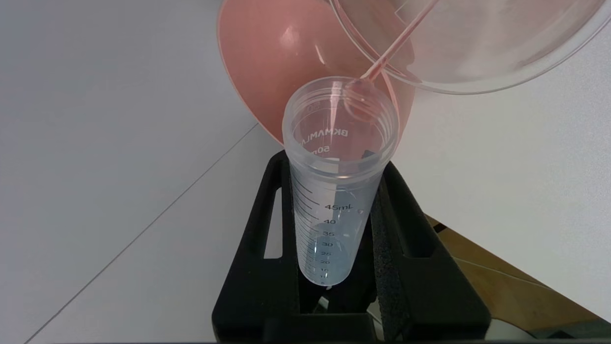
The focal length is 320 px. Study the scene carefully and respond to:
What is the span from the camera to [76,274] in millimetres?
313

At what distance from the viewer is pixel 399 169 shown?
1.094 ft

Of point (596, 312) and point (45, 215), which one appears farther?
point (596, 312)

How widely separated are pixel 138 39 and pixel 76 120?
7.9cm

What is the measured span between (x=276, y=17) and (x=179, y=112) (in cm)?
14.6

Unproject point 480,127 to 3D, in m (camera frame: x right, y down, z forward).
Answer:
(0.131, -0.033, 0.237)

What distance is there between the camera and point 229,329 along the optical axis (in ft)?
0.207

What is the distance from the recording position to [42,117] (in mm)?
221

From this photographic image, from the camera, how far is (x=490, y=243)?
329mm

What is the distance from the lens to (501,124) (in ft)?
0.736

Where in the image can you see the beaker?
(485, 70)

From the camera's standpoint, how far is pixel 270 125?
0.280 metres

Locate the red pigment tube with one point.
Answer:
(331, 193)

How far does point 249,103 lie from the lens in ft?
0.893

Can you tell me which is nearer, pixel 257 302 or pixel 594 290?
pixel 257 302

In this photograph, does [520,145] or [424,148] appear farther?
[424,148]

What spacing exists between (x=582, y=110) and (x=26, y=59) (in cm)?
34.0

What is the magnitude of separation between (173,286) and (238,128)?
23.6 centimetres

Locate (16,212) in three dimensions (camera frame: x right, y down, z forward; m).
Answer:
(-0.222, 0.031, 0.240)
